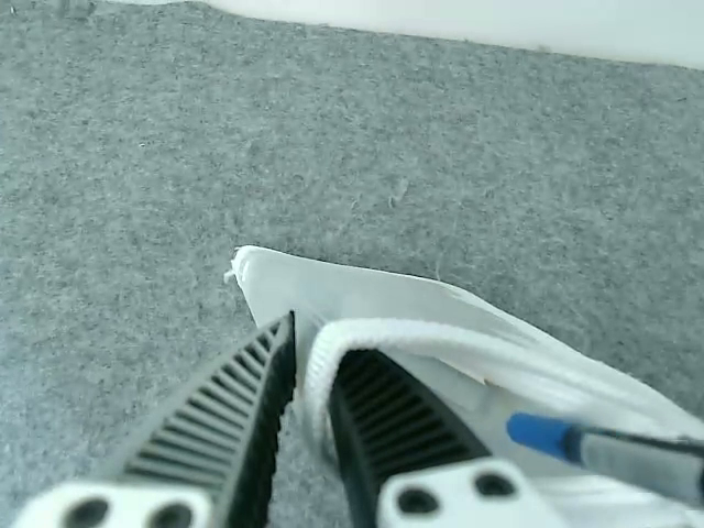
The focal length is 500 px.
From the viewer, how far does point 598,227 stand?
335 mm

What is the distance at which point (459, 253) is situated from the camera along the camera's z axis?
319 mm

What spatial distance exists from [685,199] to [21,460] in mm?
442

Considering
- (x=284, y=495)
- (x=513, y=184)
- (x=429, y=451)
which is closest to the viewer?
(x=429, y=451)

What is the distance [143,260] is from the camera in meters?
0.30

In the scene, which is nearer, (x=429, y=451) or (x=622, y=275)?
(x=429, y=451)

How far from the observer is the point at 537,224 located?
332 millimetres

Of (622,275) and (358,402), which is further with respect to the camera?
(622,275)

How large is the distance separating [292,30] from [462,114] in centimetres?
14.7

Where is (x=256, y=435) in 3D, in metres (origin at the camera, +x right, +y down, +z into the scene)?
(-0.018, 0.031, 0.093)

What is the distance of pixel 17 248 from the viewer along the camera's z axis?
30.0 centimetres

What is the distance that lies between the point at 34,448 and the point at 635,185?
15.98 inches

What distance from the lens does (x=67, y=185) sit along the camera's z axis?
31.9 cm

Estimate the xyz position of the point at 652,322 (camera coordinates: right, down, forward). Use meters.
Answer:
(0.188, 0.032, 0.311)

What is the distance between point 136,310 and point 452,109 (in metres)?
0.26

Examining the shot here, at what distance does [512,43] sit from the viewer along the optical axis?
383 mm

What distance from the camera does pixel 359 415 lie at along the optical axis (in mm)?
99

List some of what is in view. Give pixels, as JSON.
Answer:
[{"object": "pouch", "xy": [384, 304]}]
